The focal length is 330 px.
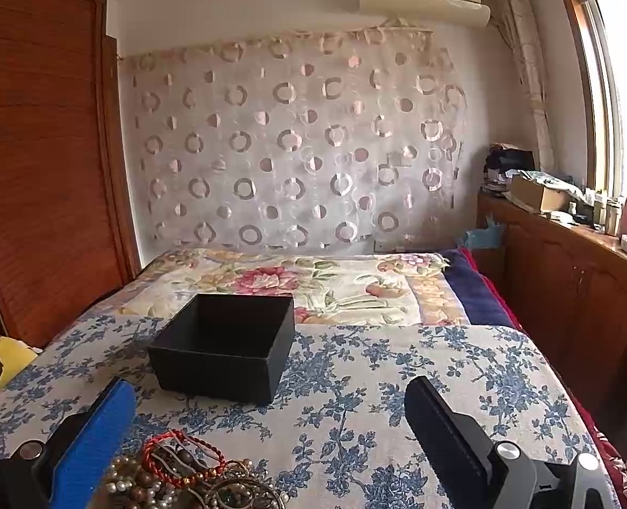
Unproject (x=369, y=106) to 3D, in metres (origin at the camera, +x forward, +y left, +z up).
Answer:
(1.967, -0.379, 0.957)

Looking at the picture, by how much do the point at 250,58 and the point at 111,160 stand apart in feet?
3.947

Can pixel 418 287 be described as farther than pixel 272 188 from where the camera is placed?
No

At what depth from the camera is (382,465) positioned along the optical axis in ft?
0.720

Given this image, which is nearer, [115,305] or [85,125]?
[115,305]

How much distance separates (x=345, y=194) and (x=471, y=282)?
1.157 metres

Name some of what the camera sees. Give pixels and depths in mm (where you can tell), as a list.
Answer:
- blue-flowered cloth (407,464): 218 mm
- red cord bracelet (181,456)

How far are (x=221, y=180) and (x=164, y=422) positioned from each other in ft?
6.779

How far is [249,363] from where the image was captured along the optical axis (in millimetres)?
274

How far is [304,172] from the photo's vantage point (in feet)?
6.982

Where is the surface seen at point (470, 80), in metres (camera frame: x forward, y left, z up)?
(1.862, -1.102, 1.202)

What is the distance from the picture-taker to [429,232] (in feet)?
7.128

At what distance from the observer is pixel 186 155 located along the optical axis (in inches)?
82.76

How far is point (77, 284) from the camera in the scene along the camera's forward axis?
101.8 cm

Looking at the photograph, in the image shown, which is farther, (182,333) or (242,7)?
(242,7)

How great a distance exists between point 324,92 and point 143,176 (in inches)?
55.12

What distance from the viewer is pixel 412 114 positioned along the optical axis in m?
1.955

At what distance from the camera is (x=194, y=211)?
2225 millimetres
